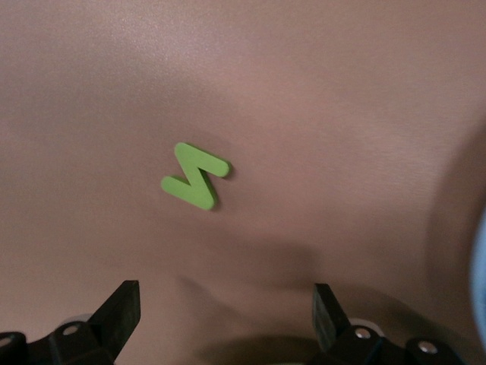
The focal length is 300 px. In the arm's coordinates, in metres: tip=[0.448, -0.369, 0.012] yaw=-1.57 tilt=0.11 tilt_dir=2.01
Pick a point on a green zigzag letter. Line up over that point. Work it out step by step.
Green zigzag letter: at (194, 176)
Where the gripper would land: (231, 281)
Gap right in the image ≈ -0.020 m
Gap up in the image ≈ 0.067 m
Image right, in the arm's axes = (cos(yaw), sin(yaw)) = (cos(-1.57), sin(-1.57)) = (0.001, -1.000)
Image up, in the arm's axes = (-sin(yaw), cos(yaw)) = (1.000, 0.001)
Move = gap right × image right + gap up × image up = -0.020 × (0.001, -1.000) + 0.067 × (1.000, 0.001) = (0.067, 0.020) m
New position = tip + move = (0.448, -0.369) + (0.067, 0.020) = (0.515, -0.349) m
Distance to move = √(0.067² + 0.020²) = 0.070 m
Lined up to begin with (within 0.02 m)? 0.070 ≥ 0.02, so no
